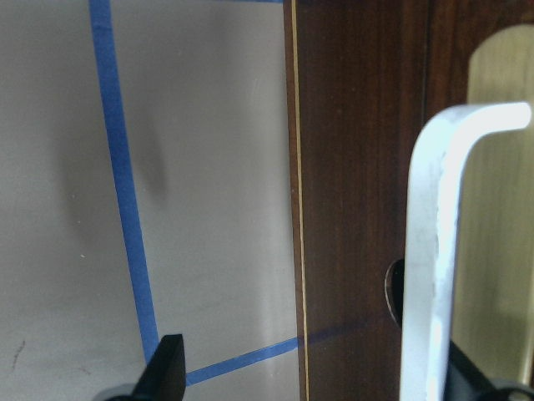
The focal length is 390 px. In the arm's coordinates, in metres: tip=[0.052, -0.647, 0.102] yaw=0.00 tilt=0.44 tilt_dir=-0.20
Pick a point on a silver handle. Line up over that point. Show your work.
Silver handle: pixel (434, 251)
Going straight down, the gripper lands at: (222, 261)
Offset right in the picture ≈ 0.017 m
Offset up in the picture ≈ 0.052 m
Picture right, in the arm's axes = (cos(yaw), sin(yaw)) = (cos(0.00), sin(0.00)) = (1.000, 0.000)
Picture up, in the arm's axes = (-sin(yaw), cos(yaw)) = (0.000, 1.000)
Move = offset right × picture right + offset up × picture up = 0.017 × (1.000, 0.000) + 0.052 × (0.000, 1.000) = (0.017, 0.052) m
Target = tip + move = (0.052, -0.647) + (0.017, 0.052) = (0.069, -0.595) m
Length of the move = √(0.017² + 0.052²) = 0.055 m
Lined up before the move (within 0.02 m)? 0.055 ≥ 0.02, so no
